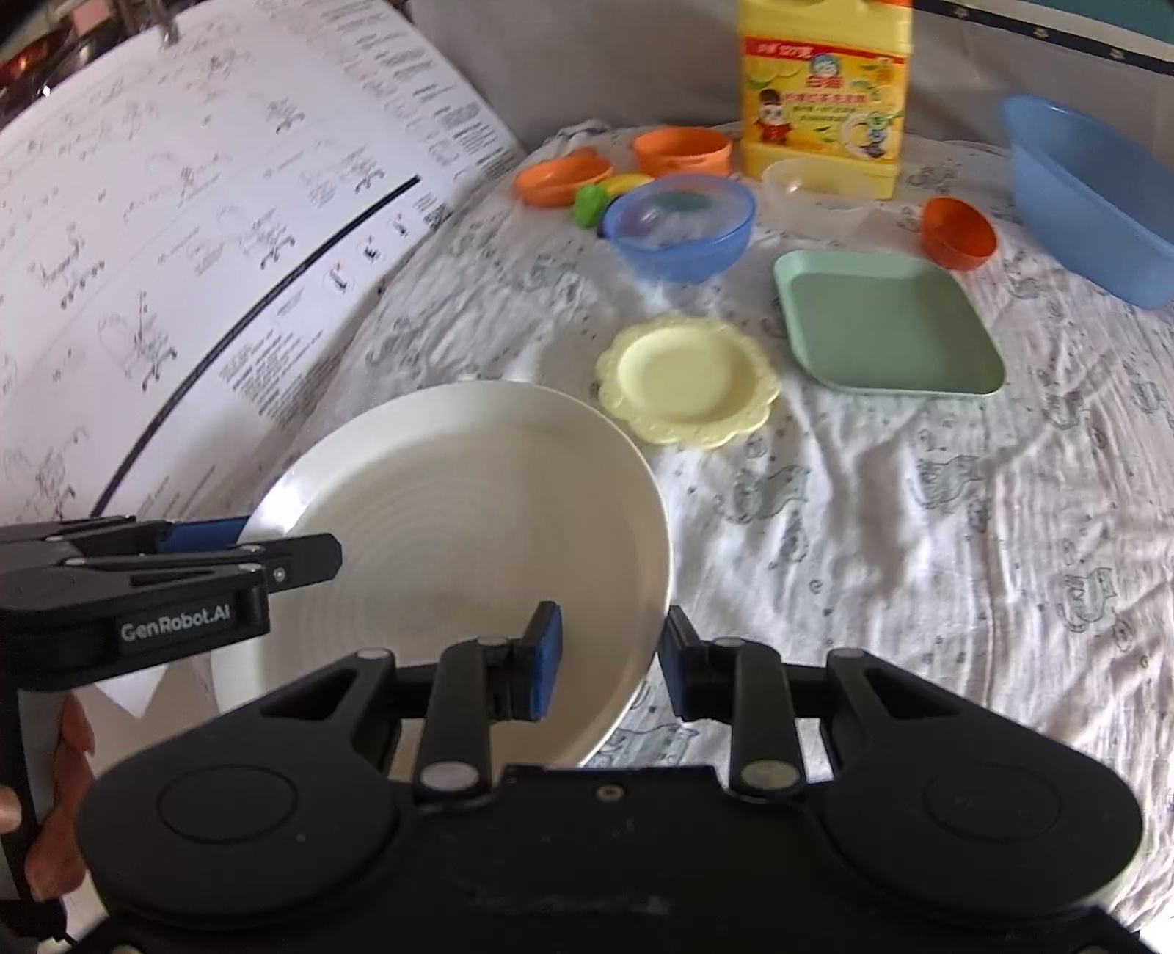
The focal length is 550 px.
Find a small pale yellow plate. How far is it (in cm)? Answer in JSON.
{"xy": [686, 378], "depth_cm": 29.7}
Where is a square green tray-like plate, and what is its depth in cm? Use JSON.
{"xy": [885, 330], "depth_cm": 30.7}
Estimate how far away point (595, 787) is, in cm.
5.6
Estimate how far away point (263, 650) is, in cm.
16.1
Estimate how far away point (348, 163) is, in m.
0.450
